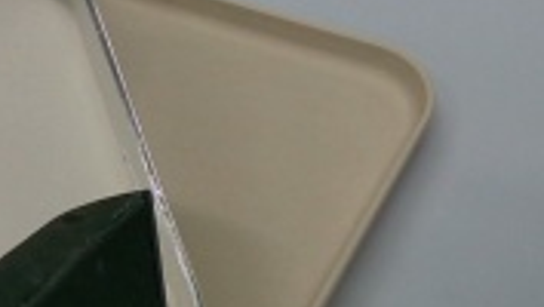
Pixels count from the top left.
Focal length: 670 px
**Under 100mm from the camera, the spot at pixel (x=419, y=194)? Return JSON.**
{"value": false}

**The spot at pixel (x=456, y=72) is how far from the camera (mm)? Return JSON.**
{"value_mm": 281}

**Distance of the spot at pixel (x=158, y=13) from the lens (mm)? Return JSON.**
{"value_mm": 325}

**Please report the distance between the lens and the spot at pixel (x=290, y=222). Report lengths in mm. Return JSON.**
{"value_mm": 236}

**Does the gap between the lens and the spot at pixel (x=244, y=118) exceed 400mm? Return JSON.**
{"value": false}

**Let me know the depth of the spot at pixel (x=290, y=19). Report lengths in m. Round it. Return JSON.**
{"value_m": 0.30}

